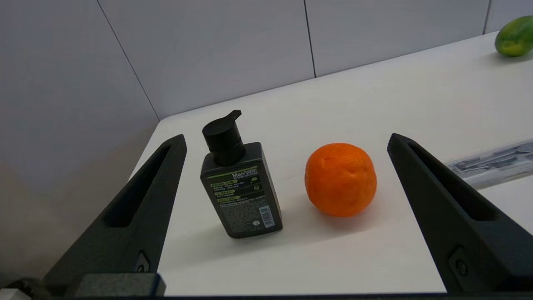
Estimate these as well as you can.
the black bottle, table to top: 13.7 centimetres
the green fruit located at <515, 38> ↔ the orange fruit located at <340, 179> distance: 48.5 centimetres
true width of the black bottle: 6.5 centimetres
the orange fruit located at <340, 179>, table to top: 7.5 centimetres
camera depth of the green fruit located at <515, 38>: 47.6 centimetres
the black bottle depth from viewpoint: 25.6 centimetres
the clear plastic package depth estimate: 29.2 centimetres
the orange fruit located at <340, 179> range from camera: 26.2 centimetres
